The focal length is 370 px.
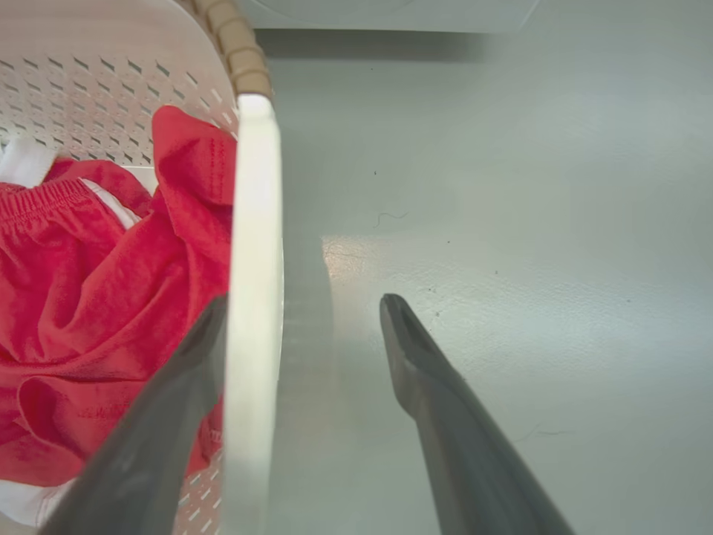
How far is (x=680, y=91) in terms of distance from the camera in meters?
0.255

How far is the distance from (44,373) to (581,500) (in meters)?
0.302

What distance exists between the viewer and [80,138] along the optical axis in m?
0.188

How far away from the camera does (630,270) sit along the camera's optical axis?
23.9 centimetres

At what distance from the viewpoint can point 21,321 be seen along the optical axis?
0.504ft

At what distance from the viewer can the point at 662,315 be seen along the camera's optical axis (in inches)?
9.29

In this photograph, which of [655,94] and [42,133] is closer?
[42,133]

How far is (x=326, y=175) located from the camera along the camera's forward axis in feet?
0.789

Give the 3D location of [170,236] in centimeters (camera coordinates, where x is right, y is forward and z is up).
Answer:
(-9.7, 18.5, 1.6)

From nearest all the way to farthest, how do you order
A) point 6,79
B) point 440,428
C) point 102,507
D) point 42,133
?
point 102,507 → point 440,428 → point 6,79 → point 42,133

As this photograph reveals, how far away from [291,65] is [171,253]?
154mm

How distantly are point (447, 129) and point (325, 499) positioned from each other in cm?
24.8

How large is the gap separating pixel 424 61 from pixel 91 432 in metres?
0.290

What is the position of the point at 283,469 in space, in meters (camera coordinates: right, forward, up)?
(-0.046, 0.220, -0.129)

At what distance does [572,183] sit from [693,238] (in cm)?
8.2

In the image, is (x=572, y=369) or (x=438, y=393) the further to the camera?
(x=572, y=369)

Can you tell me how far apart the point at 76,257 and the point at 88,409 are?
0.074 meters

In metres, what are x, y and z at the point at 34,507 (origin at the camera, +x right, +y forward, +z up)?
(-0.146, 0.140, -0.109)

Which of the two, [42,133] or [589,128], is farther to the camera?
[589,128]

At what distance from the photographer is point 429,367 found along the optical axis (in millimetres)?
83

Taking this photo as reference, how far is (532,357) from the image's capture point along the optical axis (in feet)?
0.753

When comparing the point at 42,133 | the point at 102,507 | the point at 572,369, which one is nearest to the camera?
the point at 102,507

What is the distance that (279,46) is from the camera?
10.01 inches
